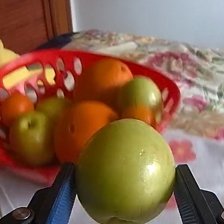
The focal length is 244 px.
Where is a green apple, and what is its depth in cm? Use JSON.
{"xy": [125, 170], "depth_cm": 9.5}
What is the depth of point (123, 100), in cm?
24.7
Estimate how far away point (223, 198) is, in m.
0.241
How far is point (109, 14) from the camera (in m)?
2.164
